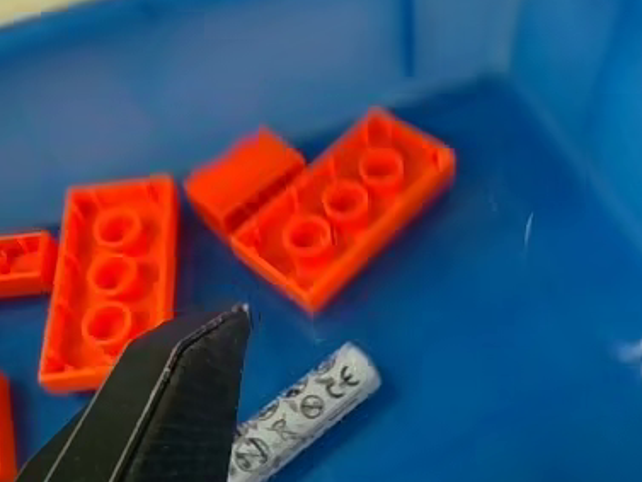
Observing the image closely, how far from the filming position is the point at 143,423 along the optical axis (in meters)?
0.07

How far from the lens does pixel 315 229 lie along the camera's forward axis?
0.600 feet

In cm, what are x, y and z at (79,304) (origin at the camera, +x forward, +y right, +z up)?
(18.7, -6.6, -1.7)

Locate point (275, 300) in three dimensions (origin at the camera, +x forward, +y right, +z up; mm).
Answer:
(189, -13, -17)

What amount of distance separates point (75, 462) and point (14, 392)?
0.14 m

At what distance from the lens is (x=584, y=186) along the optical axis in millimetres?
195

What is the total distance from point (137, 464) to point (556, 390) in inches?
4.92

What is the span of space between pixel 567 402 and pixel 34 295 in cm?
15.4

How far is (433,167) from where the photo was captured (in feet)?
0.62

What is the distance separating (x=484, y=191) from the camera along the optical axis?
0.20 metres

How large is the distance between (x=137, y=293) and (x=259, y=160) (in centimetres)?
5.2

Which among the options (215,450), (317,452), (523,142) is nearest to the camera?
(215,450)

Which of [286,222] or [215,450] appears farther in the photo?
[286,222]

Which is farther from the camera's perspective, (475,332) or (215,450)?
(475,332)

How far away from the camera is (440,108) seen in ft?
0.73

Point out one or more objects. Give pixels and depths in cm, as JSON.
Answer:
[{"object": "blue bin", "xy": [538, 14], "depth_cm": 19.7}, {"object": "battery", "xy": [295, 421], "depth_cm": 15.8}]

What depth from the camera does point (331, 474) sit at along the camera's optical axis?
0.16 metres

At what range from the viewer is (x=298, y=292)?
0.573 ft
